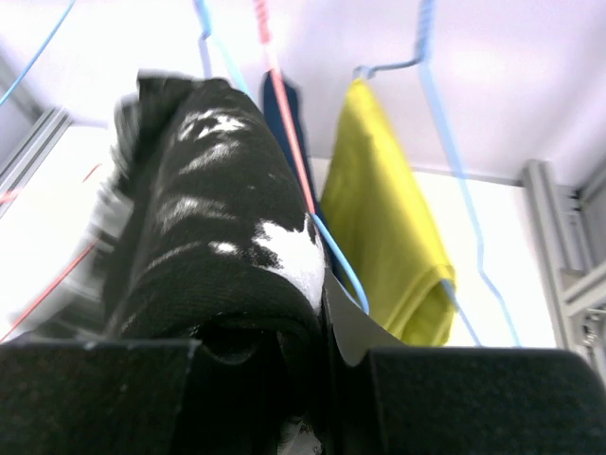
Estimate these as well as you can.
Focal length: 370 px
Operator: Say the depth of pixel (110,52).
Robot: 0.682 m.
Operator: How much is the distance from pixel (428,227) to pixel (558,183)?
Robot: I get 0.593 m.
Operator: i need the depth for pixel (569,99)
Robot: 0.599 m from the camera.
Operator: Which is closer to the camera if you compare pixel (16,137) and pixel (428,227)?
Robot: Pixel (428,227) is nearer the lens.
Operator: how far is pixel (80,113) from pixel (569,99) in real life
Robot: The distance is about 0.973 m.
